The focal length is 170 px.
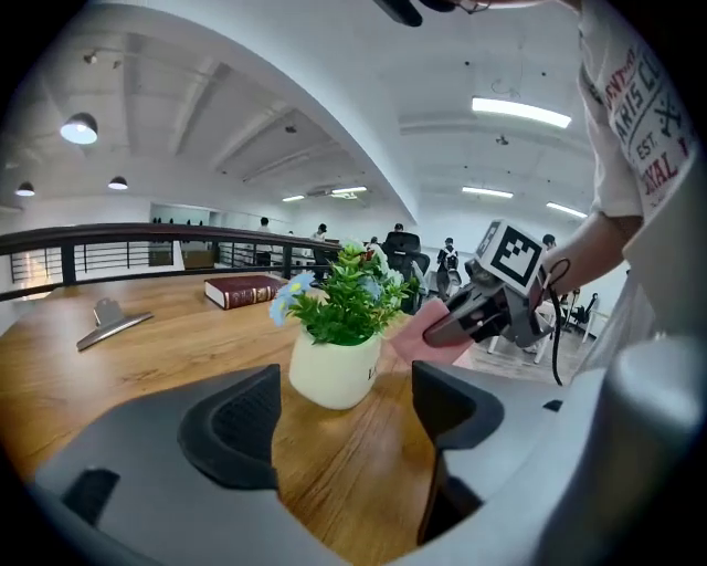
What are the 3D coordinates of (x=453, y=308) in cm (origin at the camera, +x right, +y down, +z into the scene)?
(16.3, 3.9, 23.4)

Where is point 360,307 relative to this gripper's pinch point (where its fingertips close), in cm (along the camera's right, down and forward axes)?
(0.3, -3.0, 5.1)

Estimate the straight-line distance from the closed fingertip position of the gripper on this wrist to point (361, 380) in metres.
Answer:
0.072

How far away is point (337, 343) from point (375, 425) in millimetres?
98

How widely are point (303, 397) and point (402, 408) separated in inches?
4.57

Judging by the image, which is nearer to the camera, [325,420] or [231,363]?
[325,420]

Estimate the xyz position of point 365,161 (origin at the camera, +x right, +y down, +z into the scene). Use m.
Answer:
(0.197, -1.512, 1.787)

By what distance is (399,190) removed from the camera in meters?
2.706

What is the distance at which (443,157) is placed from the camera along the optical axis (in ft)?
8.922

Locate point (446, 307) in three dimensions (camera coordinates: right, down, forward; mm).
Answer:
(143, 35, 223)

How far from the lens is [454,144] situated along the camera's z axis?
2243 mm

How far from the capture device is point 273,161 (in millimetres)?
3705

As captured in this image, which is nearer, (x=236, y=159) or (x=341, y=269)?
(x=341, y=269)

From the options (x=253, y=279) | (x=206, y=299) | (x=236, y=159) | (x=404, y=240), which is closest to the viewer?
(x=206, y=299)

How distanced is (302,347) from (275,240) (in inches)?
39.71

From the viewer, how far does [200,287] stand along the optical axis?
44.9 cm

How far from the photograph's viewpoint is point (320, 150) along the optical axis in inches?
124.68

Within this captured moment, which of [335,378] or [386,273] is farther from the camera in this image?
[386,273]

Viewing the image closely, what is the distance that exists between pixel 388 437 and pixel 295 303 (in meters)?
0.158

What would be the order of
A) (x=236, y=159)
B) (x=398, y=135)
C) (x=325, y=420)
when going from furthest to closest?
(x=236, y=159)
(x=398, y=135)
(x=325, y=420)

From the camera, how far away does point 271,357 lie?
0.737ft

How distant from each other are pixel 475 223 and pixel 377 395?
16.659ft

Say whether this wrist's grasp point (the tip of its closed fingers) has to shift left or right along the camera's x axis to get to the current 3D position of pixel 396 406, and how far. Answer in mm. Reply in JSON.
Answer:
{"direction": "right", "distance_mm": 47}

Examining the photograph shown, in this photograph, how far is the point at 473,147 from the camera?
6.984 ft

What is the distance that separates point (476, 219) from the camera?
361.3cm

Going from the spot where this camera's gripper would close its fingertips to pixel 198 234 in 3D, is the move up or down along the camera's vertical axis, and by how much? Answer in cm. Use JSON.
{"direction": "up", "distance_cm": 28.6}

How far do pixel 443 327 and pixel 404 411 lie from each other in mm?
116
